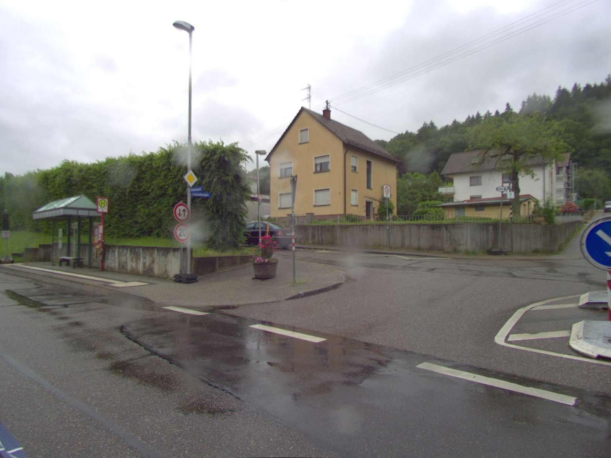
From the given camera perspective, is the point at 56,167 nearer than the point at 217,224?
No

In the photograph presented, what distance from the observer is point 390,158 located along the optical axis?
36439mm

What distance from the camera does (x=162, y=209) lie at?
16.5m

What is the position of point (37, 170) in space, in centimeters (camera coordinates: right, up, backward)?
(-1878, 397, -2585)

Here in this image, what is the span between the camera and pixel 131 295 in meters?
9.83

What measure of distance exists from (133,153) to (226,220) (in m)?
8.02

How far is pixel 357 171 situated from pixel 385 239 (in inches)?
540

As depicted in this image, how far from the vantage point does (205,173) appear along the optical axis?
46.2 ft

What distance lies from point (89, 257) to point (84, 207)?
2.55 metres

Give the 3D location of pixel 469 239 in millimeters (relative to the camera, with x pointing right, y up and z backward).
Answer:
(7229, -439, -17201)

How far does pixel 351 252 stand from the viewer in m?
19.1

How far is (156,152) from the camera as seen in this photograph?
16243 mm

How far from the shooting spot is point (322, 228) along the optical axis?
22.1 metres

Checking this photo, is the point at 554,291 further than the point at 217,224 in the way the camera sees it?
No

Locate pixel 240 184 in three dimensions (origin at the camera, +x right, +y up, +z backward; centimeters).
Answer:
(-252, 166, -1458)

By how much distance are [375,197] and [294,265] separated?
22346 millimetres

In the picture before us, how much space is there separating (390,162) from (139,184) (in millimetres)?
25647

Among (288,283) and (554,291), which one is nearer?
(554,291)

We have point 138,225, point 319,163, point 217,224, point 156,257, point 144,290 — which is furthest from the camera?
point 319,163

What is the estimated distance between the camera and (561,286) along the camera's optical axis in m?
5.25

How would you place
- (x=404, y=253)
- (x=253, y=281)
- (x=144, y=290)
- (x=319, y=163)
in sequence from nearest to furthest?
(x=144, y=290) → (x=253, y=281) → (x=404, y=253) → (x=319, y=163)

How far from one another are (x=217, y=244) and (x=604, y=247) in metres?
11.5

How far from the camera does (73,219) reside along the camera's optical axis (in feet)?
60.9
